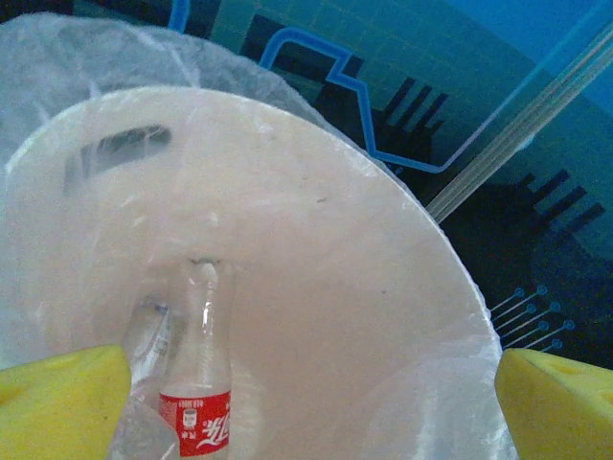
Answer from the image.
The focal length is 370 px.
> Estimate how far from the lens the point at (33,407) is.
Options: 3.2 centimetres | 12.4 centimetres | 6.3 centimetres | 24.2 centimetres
6.3 centimetres
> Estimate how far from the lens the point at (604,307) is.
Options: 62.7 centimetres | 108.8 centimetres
62.7 centimetres
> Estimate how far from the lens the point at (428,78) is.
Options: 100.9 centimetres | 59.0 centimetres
59.0 centimetres
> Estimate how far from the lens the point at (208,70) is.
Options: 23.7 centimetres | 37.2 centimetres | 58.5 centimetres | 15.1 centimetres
23.7 centimetres
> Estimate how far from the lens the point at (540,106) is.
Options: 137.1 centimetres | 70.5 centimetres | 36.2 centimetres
70.5 centimetres
